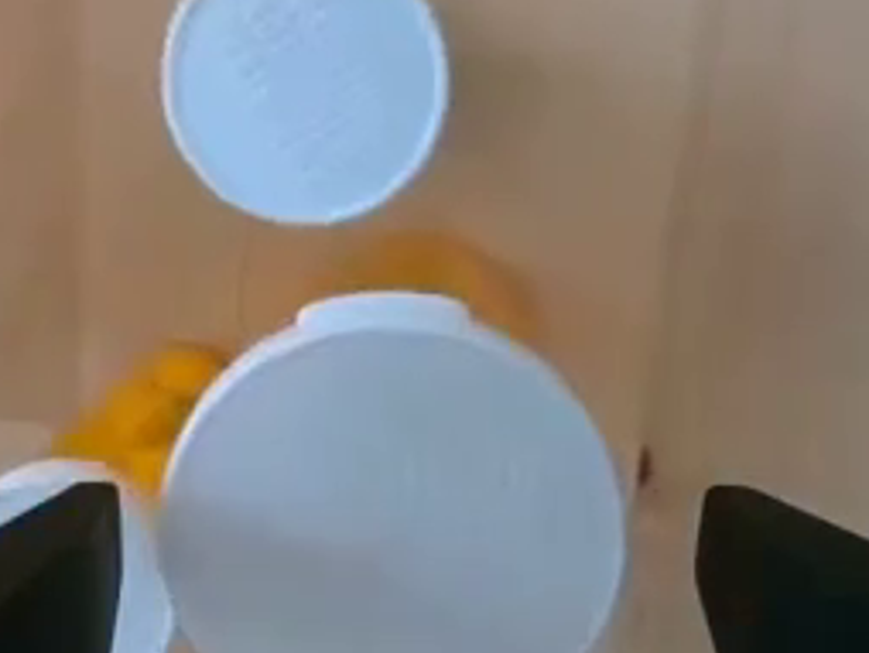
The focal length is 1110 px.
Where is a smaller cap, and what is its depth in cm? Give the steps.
Pixel: (306, 73)
Edges: (162, 76), (446, 76)
Span in the image = 446 - 162 = 284 px
Physical span ≈ 2.6 cm
Distance from the camera = focal length × physical span / span in the image = 1110 × 2.6 / 284 = 10.2 cm
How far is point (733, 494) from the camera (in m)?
0.103
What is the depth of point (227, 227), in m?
0.170
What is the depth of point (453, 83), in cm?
16.2
